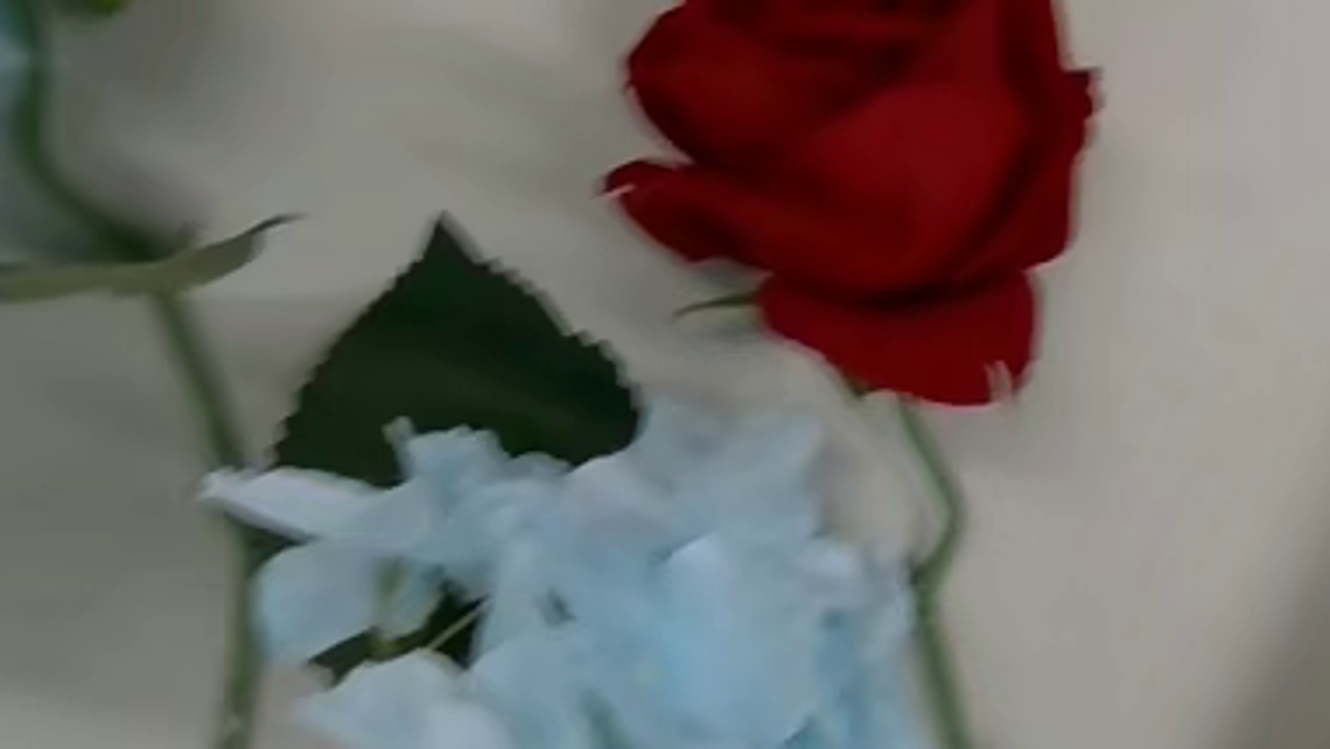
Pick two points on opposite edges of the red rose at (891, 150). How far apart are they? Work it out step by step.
True span ~ 7.6 cm
Edge pixels: (639, 96), (1073, 189)
Span in pixels = sqrt((1073 - 639)**2 + (189 - 96)**2) = 444 px
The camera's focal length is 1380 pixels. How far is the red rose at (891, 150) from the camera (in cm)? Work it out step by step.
Depth = focal length * true span / span in pixels = 1380 * 7.6 / 444 = 23.6 cm
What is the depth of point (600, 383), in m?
0.287
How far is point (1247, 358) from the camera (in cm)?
29.5
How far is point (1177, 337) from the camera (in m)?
0.293
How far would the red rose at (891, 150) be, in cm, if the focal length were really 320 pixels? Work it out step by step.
Depth = focal length * true span / span in pixels = 320 * 7.6 / 444 = 5.5 cm
